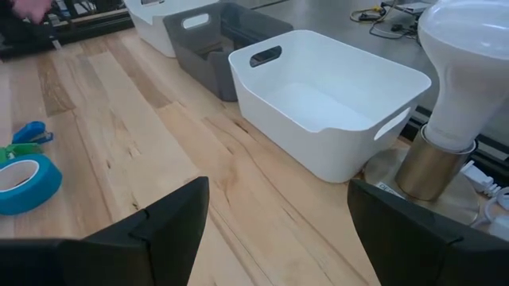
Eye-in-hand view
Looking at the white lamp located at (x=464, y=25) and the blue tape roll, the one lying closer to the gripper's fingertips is the white lamp.
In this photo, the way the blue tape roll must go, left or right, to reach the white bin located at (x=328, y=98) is right.
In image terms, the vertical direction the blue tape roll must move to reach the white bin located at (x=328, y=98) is up.
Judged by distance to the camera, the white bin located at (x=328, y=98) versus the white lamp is farther.
